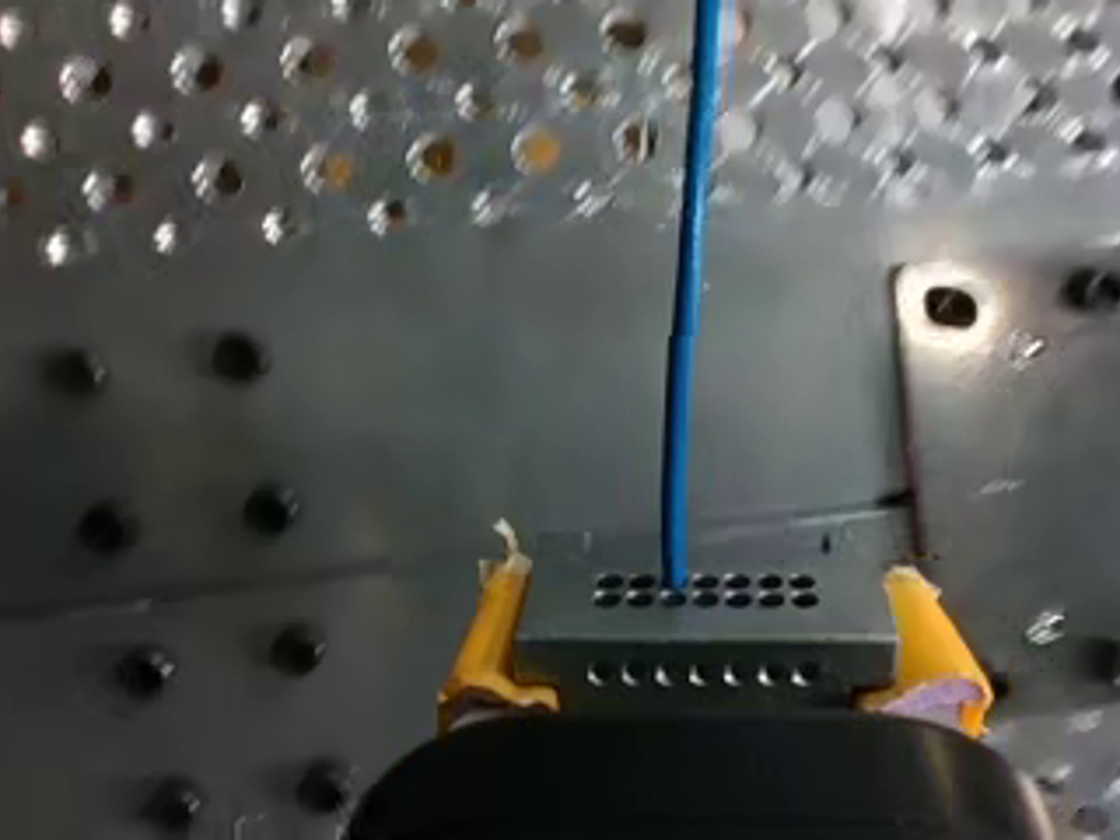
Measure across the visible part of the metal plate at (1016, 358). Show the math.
Physical span: about 9.6 cm
Edges: (1013, 254), (1058, 706)
Span in the image = sqrt((1058 - 1013)^2 + (706 - 254)^2) = 454 px
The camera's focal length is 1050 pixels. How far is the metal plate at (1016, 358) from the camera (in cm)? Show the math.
Distance from the camera = focal length * physical span / span in the image = 1050 * 9.6 / 454 = 22.2 cm
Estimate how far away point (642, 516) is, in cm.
21.6
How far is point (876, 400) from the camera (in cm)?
21.8
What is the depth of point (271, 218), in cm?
20.1
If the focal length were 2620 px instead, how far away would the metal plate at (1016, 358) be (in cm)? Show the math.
Distance from the camera = focal length * physical span / span in the image = 2620 * 9.6 / 454 = 55.4 cm
